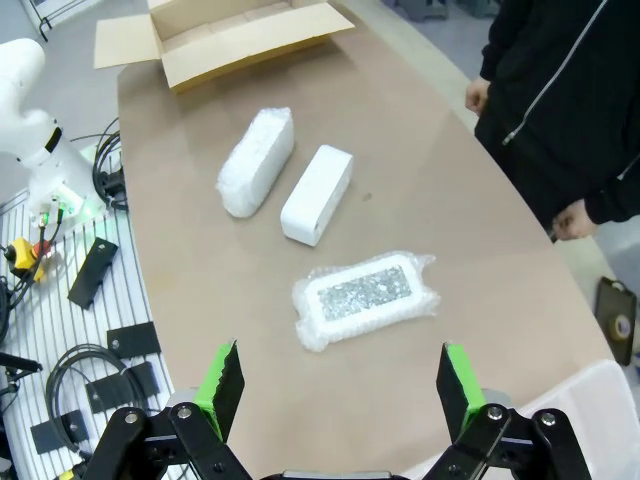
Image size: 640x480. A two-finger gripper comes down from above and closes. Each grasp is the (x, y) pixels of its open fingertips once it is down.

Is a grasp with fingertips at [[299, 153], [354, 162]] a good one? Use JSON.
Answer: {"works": false, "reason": "off_balance"}

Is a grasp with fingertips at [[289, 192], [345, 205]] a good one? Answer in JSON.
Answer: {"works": true}

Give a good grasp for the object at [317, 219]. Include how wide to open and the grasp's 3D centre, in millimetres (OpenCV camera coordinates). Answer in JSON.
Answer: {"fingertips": [[292, 184], [347, 205]], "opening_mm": 84, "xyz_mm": [-1, -73, 496]}

